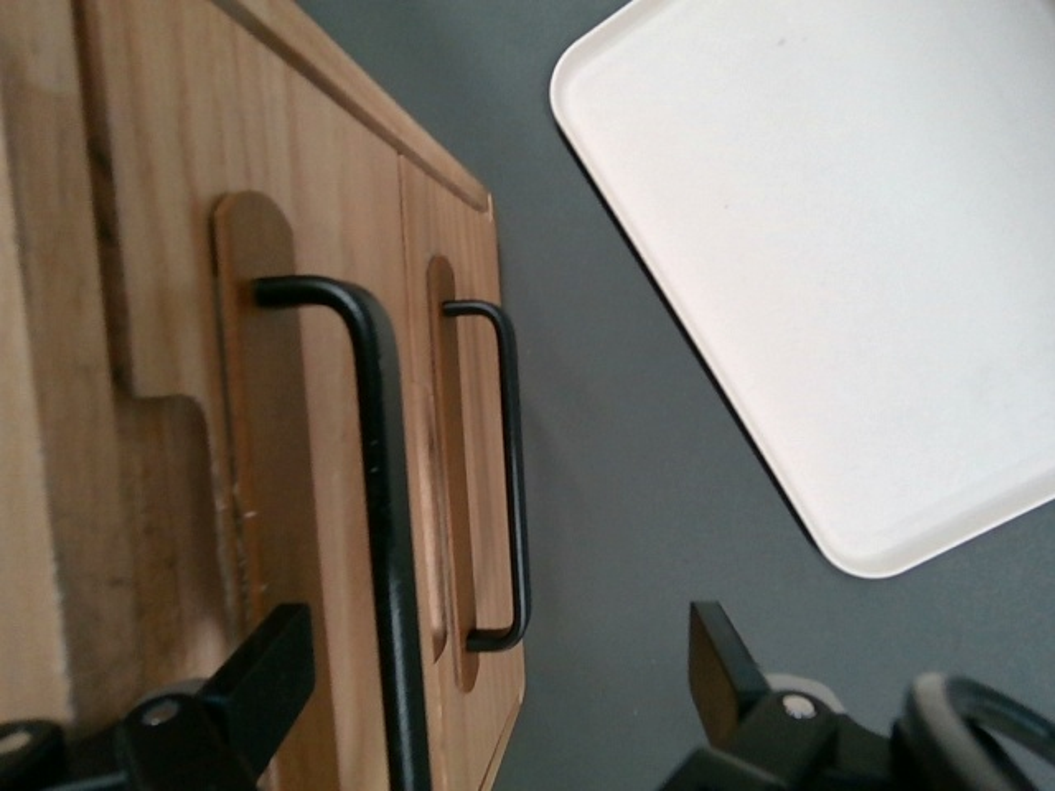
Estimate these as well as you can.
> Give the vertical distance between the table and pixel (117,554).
0.320 m
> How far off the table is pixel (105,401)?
0.319 m
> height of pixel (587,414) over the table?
0.000 m
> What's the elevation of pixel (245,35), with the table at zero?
0.265 m
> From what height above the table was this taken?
0.413 m
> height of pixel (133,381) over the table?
0.311 m
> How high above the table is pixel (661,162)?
0.000 m
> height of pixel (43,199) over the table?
0.326 m
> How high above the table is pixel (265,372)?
0.273 m
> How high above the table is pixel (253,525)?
0.284 m
